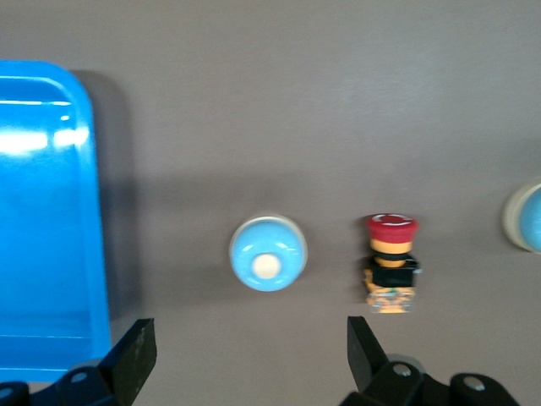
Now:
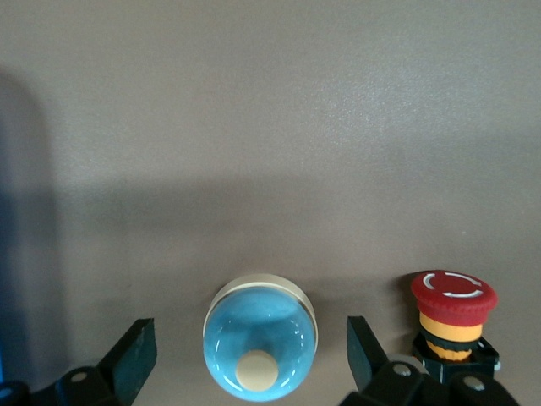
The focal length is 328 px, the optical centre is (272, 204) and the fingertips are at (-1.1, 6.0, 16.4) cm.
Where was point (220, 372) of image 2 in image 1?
[242, 270]
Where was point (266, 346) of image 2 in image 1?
[272, 252]
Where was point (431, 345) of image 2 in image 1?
[379, 259]
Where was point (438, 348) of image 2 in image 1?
[382, 260]
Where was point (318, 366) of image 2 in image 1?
[306, 276]
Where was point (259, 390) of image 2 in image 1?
[268, 277]
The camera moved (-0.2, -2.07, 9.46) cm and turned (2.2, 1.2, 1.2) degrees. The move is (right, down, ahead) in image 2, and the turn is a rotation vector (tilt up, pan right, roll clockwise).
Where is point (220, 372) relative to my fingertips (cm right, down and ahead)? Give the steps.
Match in image 1: (242, 270)
Lens distortion: small
Corrected for the turn = (242, 270) rotated by (-2.2, -1.2, -1.2) degrees = (236, 284)
Disparity in y = 284 - 372 = -88 px
Pixels from centre = 284 - 204 = 80 px
Depth = (focal length * move down - pixels from centre * move ahead) / disparity = (328 * (-2.07) - 80 * 9.46) / (-88) = (-678.96 - 756.8) / (-88) = -1435.76 / (-88) = 16.3 cm
Right of the camera = (x - centre x) * depth / focal length = (220 - 272) * 16.3 / 328 = -2.6 cm
Down from the camera = (y - centre y) * depth / focal length = (372 - 204) * 16.3 / 328 = 8.3 cm
Offset = (right, down, depth) - fingertips = (-2.6, 8.3, 16.3) - (-1.1, 6.0, 16.4) = (-1.5, 2.3, -0.1) cm
Is that point where the fingertips would close? no
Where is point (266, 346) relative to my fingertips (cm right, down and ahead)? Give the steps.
Match in image 1: (272, 252)
Lens distortion: small
Corrected for the turn = (272, 252) rotated by (-2.2, -1.2, -1.2) degrees = (266, 265)
Disparity in y = 265 - 346 = -81 px
Pixels from centre = 265 - 204 = 61 px
Depth = (focal length * move down - pixels from centre * move ahead) / disparity = (328 * (-2.07) - 61 * 9.46) / (-81) = (-678.96 - 577.06) / (-81) = -1256.02 / (-81) = 15.5 cm
Right of the camera = (x - centre x) * depth / focal length = (266 - 272) * 15.5 / 328 = -0.3 cm
Down from the camera = (y - centre y) * depth / focal length = (346 - 204) * 15.5 / 328 = 6.7 cm
Offset = (right, down, depth) - fingertips = (-0.3, 6.7, 15.5) - (-1.1, 6.0, 16.4) = (0.8, 0.7, -0.9) cm
Is that point where the fingertips would close? yes
